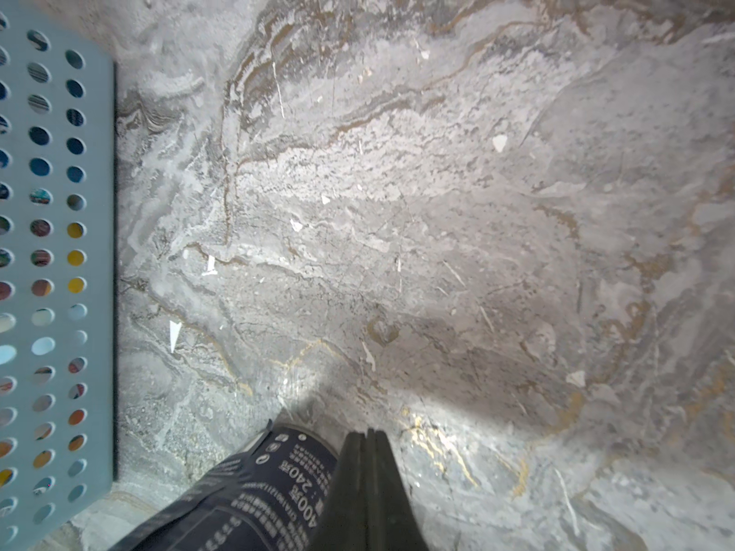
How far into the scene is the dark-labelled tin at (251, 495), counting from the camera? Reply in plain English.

I'd say 10.9 cm.

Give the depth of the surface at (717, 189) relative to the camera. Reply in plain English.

About 9.4 cm.

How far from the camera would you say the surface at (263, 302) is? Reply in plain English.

Maybe 16.1 cm.

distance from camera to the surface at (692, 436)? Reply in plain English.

10.0 cm or so.

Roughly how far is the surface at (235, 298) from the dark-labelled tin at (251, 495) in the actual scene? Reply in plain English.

That's roughly 9.0 cm.

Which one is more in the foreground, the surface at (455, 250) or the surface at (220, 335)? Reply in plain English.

The surface at (455, 250).

